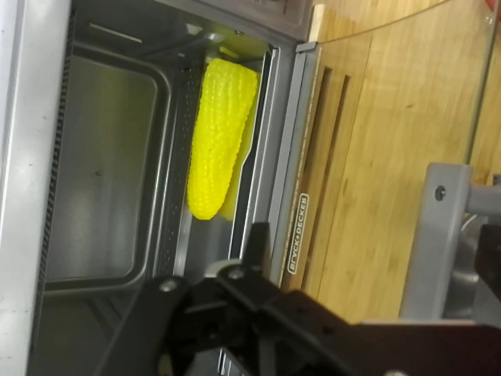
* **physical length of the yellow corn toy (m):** 0.16
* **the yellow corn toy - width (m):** 0.05
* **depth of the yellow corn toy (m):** 0.36
